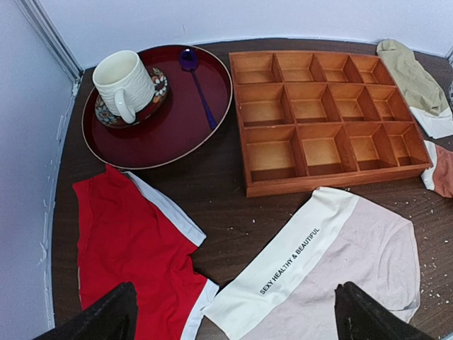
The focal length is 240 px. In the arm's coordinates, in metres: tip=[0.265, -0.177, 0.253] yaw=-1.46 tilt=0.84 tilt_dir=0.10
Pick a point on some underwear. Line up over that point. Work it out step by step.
Underwear: at (139, 239)
Spot straight below the gripper: (236, 281)
Offset right in the picture ≈ -0.147 m
Offset up in the picture ≈ 0.057 m
Picture right, in the arm's axes = (cos(yaw), sin(yaw)) = (cos(-1.46), sin(-1.46)) = (0.111, -0.994)
Picture up, in the arm's axes = (-sin(yaw), cos(yaw)) = (0.994, 0.111)
Move = offset right * picture right + offset up * picture up = -0.147 * (0.111, -0.994) + 0.057 * (0.994, 0.111) = (0.040, 0.152) m
New position = tip + move = (0.265, -0.177) + (0.040, 0.152) = (0.305, -0.025) m
Length of the move = sqrt(0.040^2 + 0.152^2) = 0.157 m
Lined up before the move (within 0.02 m)? 0.157 >= 0.02, so no
